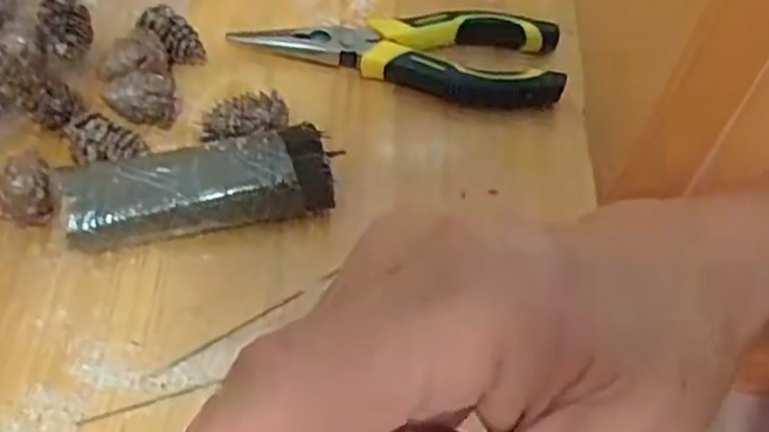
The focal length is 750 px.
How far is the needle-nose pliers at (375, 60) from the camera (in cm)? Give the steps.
Edge pixels: (227, 37), (558, 37)
Actual size across the view ~ 16.4 cm
Size in the image = 558 - 227 = 331 px
Distance = focal length * actual size / size in the image = 750 * 16.4 / 331 = 37.2 cm
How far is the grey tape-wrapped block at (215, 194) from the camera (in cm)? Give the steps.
Edge pixels: (63, 205), (343, 153)
Actual size across the view ~ 11.7 cm
Size in the image = sqrt((343 - 63)**2 + (205 - 153)**2) = 285 px
Distance = focal length * actual size / size in the image = 750 * 11.7 / 285 = 30.8 cm
